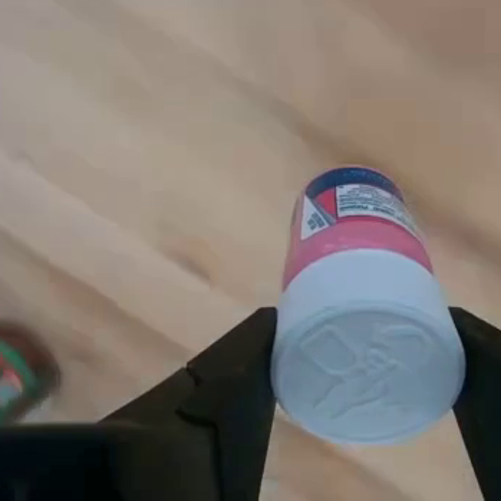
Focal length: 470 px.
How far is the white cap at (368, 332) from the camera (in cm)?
9.5
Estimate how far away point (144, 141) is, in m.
0.209
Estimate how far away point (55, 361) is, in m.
0.266
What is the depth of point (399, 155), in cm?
19.1
